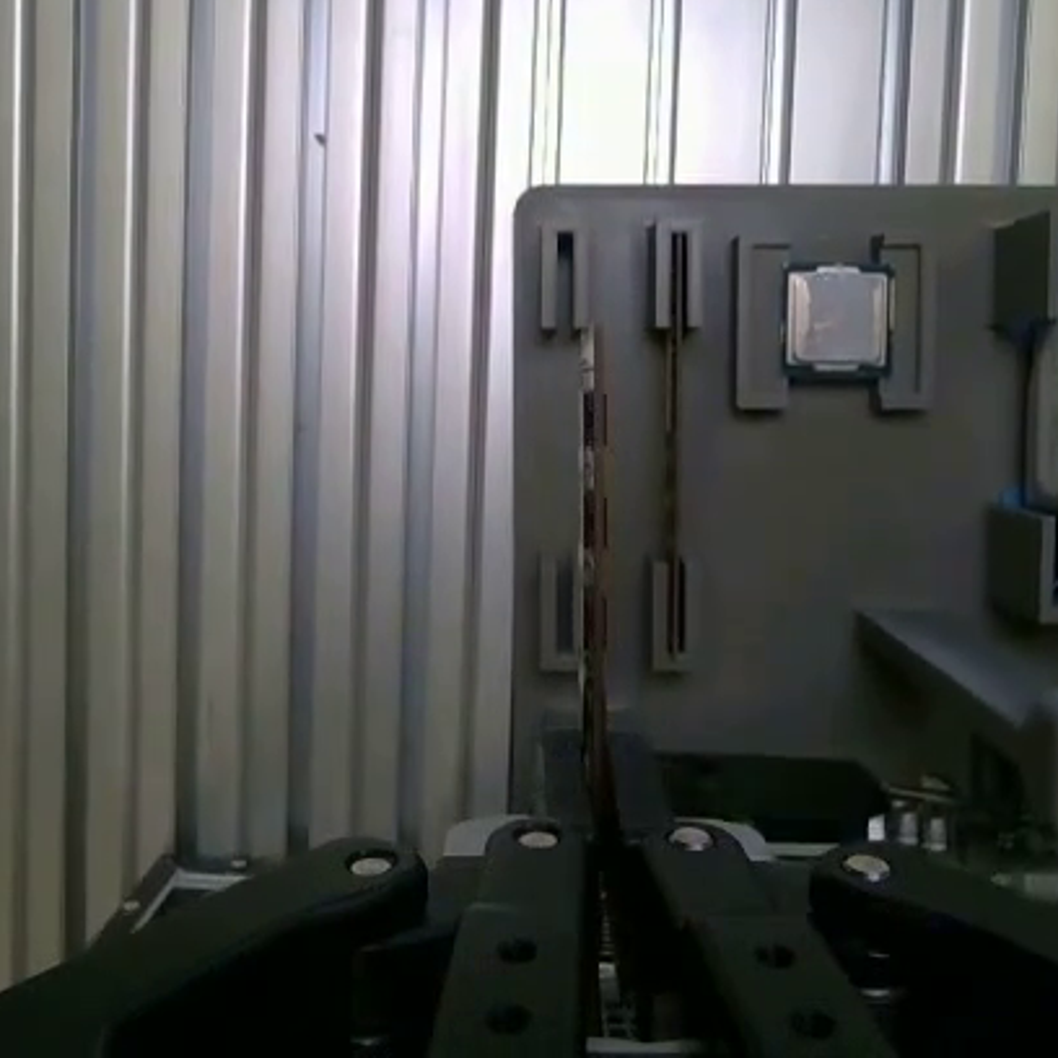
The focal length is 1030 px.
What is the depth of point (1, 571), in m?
0.356
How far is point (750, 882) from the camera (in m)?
0.105
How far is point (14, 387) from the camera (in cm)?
35.3
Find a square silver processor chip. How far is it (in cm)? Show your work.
Pixel: (836, 330)
Endpoints: (837, 265), (837, 372)
Apparent size = 372 - 265 = 107 px
Actual size: about 3.4 cm
Distance = focal length * actual size / apparent size = 1030 * 3.4 / 107 = 32.7 cm
